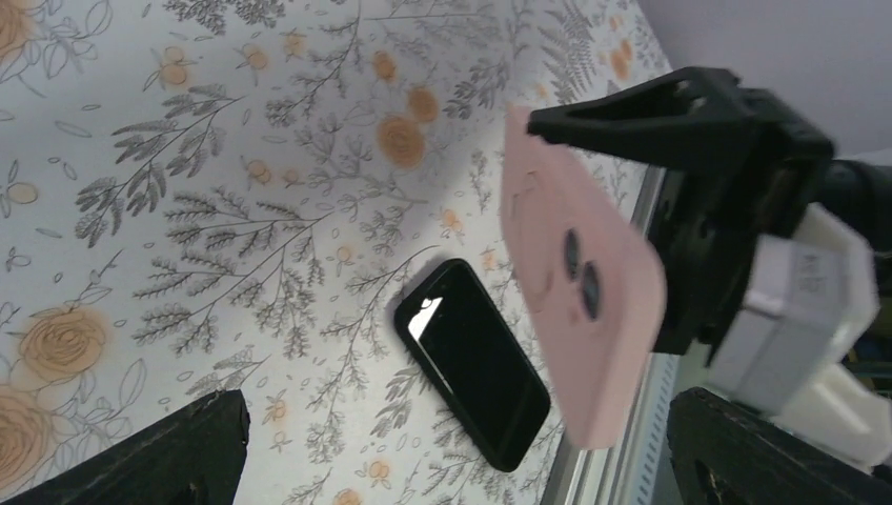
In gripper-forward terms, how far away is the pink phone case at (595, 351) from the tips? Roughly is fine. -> 3 cm
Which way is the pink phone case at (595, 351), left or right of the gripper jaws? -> right
